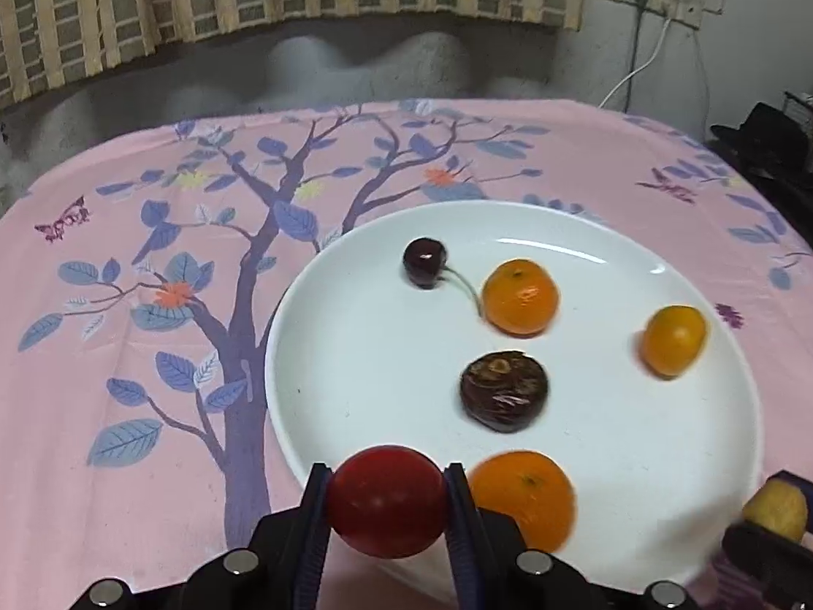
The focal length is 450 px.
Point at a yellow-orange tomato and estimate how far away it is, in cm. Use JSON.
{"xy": [673, 340], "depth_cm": 20.3}
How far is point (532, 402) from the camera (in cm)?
19.0
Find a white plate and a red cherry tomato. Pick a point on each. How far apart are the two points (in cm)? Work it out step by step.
White plate: pixel (369, 353), depth ≈ 23.5 cm
Red cherry tomato: pixel (385, 494), depth ≈ 10.6 cm
Difference in the image plane ≈ 3.9 cm
Depth difference = 23.5 − 10.6 = 12.9 cm
Total distance = √(difference in the image plane² + depth difference²) = √(3.9² + 12.9²) = 13.5 cm
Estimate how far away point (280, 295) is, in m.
0.268
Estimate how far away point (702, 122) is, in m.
0.855
